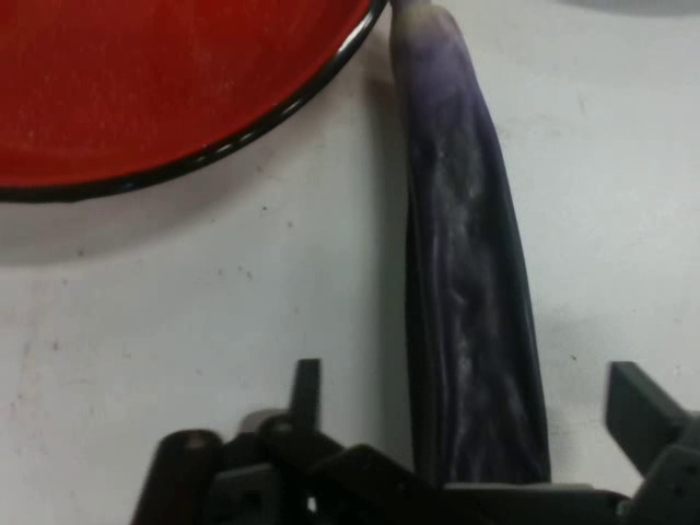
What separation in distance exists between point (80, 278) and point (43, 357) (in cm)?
2.8

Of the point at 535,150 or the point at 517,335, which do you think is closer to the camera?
the point at 517,335

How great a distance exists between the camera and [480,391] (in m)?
0.180

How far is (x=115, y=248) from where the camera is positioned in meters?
0.230

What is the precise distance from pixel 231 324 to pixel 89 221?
0.063 m

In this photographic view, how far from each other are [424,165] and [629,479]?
0.119m

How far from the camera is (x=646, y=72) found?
0.249 meters

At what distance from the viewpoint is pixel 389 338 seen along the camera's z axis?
8.77 inches

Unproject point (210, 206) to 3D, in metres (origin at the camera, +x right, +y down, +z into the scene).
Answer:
(-0.050, -0.020, 0.235)

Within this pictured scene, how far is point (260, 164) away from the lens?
0.239 metres

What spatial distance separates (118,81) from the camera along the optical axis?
231mm

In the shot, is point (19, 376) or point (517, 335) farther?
point (19, 376)

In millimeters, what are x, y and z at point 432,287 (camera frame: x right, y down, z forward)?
(24, 7, 190)

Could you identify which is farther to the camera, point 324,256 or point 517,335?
point 324,256

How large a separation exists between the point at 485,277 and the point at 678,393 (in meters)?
0.085

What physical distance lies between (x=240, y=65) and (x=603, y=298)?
0.489ft

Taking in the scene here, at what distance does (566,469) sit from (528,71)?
0.467 ft

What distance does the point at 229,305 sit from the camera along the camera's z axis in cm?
22.6

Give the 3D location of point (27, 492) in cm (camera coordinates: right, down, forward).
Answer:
(-10.1, 7.3, 21.0)

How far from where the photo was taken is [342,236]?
0.762 ft

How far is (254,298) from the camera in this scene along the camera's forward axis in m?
0.226
